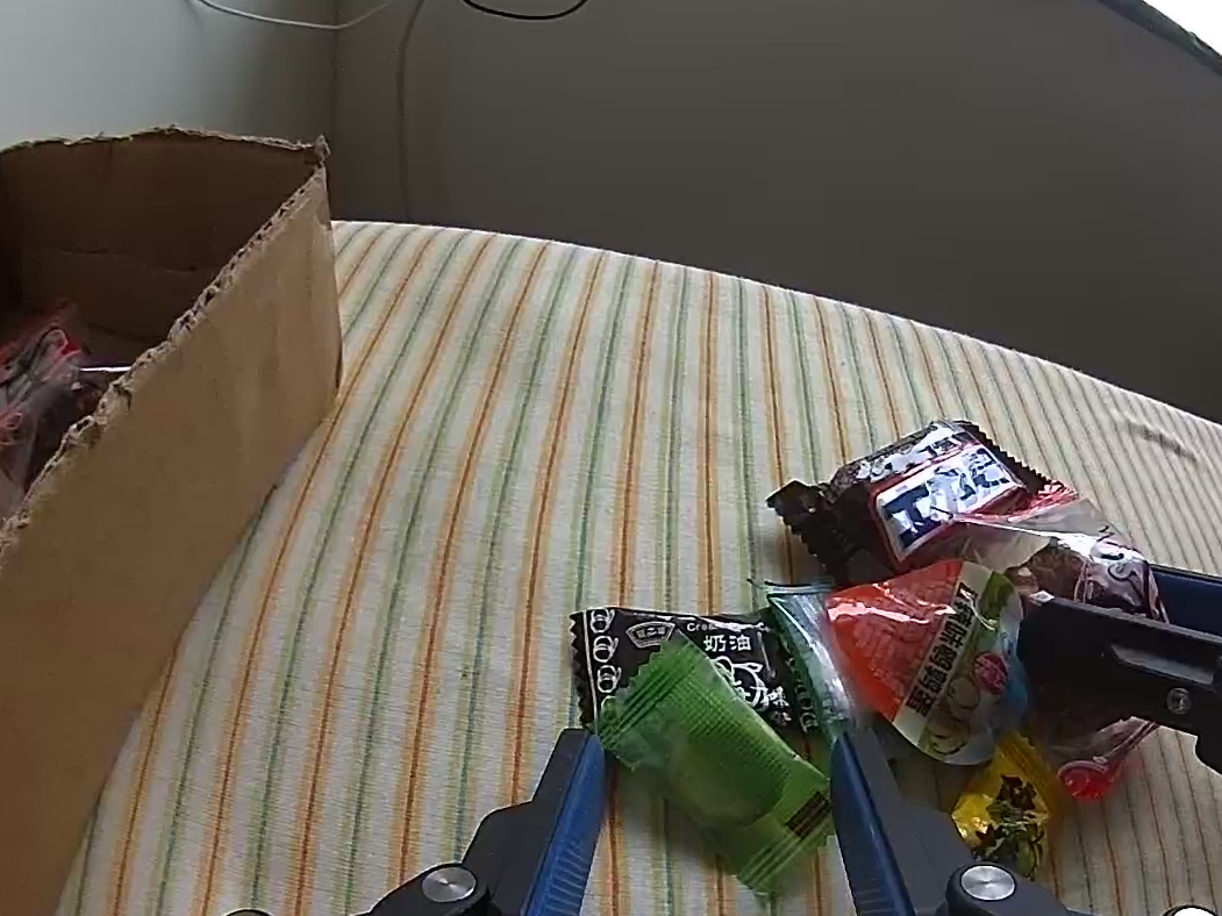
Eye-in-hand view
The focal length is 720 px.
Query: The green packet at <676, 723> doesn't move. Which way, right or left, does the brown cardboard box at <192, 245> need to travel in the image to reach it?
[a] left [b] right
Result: b
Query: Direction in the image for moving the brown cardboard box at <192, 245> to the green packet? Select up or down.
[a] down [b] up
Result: a
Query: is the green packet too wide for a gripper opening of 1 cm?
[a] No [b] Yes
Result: b
